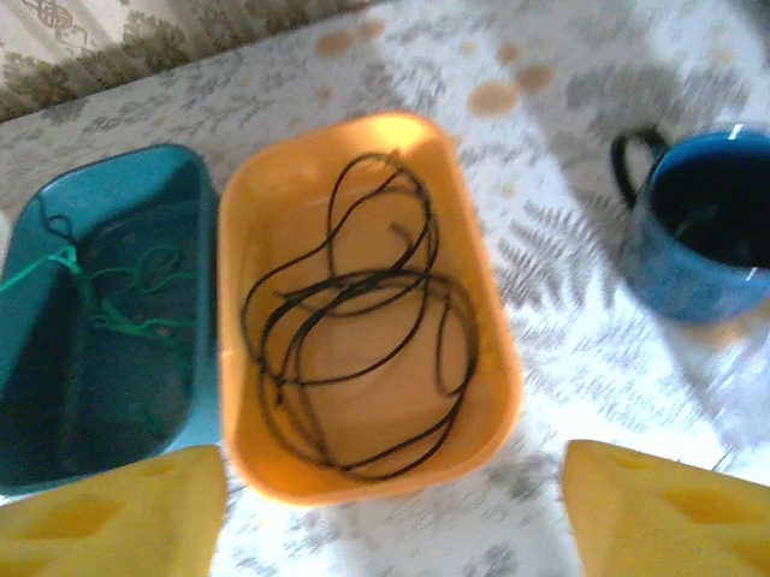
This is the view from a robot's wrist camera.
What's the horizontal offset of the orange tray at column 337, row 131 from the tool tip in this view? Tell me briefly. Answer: 3.6 centimeters to the left, approximately.
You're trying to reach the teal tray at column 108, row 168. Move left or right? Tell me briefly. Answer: Left, no doubt.
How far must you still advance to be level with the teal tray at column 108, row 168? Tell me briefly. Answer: 30.7 centimeters from the fingertips.
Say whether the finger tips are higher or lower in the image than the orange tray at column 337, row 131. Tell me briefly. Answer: In the image, the finger tips appear lower than the orange tray at column 337, row 131.
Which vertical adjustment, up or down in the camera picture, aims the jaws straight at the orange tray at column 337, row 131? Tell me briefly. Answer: Up.
